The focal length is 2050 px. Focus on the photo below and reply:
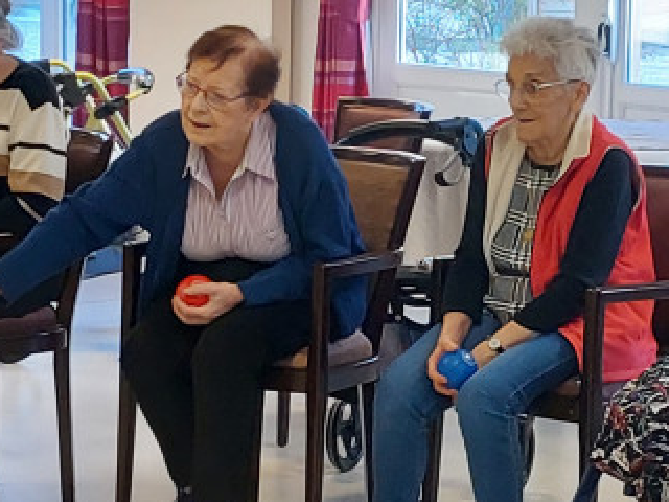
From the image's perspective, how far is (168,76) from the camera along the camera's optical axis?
9.01 meters

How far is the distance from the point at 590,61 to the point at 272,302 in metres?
0.84

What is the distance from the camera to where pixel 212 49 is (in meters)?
4.33

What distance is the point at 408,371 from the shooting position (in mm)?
4283

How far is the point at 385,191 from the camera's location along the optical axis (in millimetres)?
4637

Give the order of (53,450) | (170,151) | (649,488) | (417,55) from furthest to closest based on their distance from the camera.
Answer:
(417,55) > (53,450) > (170,151) > (649,488)

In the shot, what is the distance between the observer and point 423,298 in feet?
18.4

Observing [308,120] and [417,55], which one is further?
[417,55]

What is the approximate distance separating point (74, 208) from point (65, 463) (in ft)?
2.26

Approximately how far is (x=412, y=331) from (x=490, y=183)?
3.12 feet

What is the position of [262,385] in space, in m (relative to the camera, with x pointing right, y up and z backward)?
(-0.15, -0.28, -4.32)

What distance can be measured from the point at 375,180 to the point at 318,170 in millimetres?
337

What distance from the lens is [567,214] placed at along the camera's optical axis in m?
4.22

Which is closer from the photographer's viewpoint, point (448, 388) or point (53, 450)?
point (448, 388)

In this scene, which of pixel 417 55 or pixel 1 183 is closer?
pixel 1 183

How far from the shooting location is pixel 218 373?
426 centimetres

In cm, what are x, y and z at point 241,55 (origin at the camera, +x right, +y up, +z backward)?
(-20, 41, -435)

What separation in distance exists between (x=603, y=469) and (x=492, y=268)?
2.36 ft

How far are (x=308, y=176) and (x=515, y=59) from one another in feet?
1.64

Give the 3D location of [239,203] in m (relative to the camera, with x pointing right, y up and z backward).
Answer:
(-0.20, 0.10, -4.40)

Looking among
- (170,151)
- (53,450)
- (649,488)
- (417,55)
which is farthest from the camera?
(417,55)

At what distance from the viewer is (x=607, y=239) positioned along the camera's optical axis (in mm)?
4130

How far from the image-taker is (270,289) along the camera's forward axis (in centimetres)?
433
